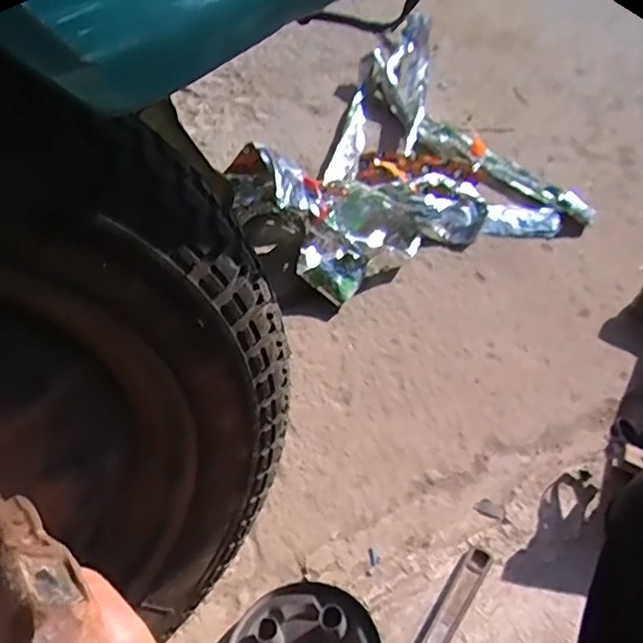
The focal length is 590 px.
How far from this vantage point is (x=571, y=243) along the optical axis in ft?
3.405

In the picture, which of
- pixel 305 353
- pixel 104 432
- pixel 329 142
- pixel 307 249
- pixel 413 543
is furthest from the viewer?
pixel 329 142

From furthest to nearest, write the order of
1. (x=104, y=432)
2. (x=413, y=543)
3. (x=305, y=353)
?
1. (x=305, y=353)
2. (x=413, y=543)
3. (x=104, y=432)

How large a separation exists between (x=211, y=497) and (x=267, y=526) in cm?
42.1

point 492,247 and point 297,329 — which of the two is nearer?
point 297,329

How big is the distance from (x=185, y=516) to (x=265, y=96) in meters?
1.024

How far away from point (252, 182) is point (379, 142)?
0.322 metres

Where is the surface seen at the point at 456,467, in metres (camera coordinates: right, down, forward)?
(0.184, 0.200, 0.807)

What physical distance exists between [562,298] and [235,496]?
2.492 feet

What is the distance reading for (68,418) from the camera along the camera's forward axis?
11.50 inches

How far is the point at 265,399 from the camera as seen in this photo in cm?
32.7

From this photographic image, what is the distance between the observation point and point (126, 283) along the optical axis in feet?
0.781

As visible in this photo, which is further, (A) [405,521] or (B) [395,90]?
(B) [395,90]

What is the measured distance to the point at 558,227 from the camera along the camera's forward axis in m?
1.071

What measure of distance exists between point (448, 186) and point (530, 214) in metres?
0.165

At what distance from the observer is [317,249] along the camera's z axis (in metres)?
0.984

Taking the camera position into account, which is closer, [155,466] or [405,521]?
[155,466]

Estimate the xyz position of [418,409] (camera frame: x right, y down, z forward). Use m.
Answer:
(0.140, 0.126, 0.843)

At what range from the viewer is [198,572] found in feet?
1.248

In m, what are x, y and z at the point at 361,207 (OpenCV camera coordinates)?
(0.068, -0.192, 0.997)

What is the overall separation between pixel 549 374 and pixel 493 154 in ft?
1.589

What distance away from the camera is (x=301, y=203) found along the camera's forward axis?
0.929 m

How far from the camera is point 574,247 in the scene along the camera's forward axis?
1030 millimetres
